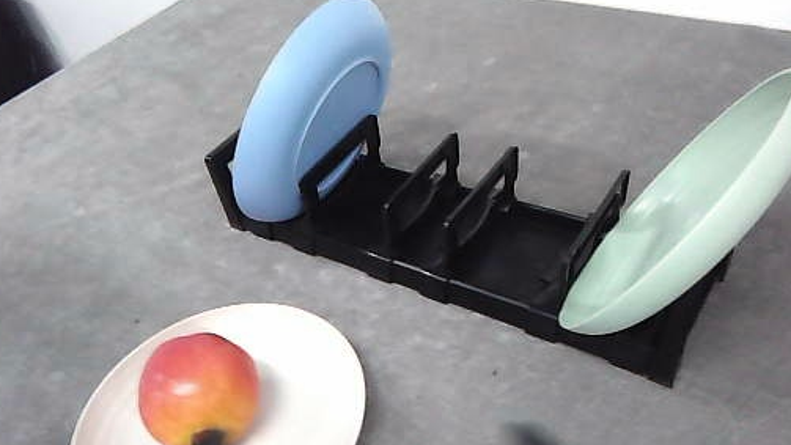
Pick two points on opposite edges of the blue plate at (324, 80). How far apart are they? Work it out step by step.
Physical size: about 18.3 cm
Edge pixels: (236, 199), (380, 14)
Size in the image = sqrt((380 - 236)^2 + (199 - 14)^2) = 234 px
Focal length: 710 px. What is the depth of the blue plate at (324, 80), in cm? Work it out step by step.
Depth = focal length * physical size / size in the image = 710 * 18.3 / 234 = 55.5 cm
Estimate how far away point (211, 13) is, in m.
1.02
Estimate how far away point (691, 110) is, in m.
0.67
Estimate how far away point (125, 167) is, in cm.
76.3
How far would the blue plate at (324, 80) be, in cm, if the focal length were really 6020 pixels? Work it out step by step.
Depth = focal length * physical size / size in the image = 6020 * 18.3 / 234 = 470.8 cm
